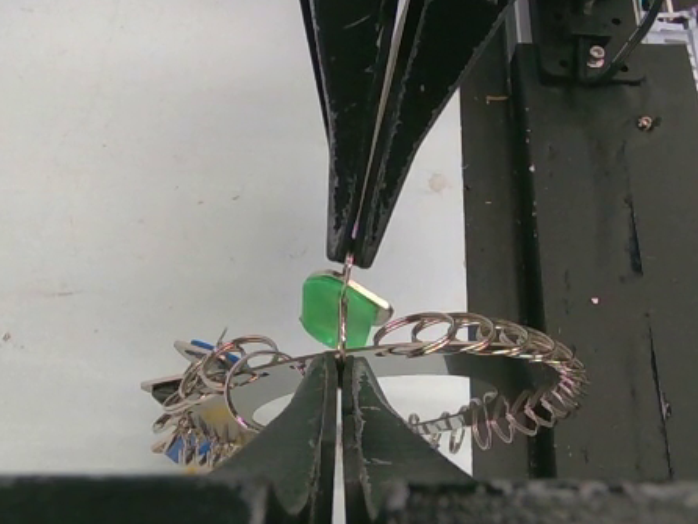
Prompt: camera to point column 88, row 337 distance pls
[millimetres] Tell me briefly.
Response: The depth of point column 88, row 337 is 327 millimetres.

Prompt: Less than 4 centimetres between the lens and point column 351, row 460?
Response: no

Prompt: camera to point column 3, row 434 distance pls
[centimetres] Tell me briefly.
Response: Point column 3, row 434 appears at a camera distance of 30.4 centimetres.

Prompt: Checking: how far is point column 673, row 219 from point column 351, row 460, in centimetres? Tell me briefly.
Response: The real-world distance between point column 673, row 219 and point column 351, row 460 is approximately 35.1 centimetres.

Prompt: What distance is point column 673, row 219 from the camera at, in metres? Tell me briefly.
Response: In camera coordinates, point column 673, row 219 has a depth of 0.371 metres.

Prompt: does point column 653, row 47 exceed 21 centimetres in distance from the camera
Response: yes

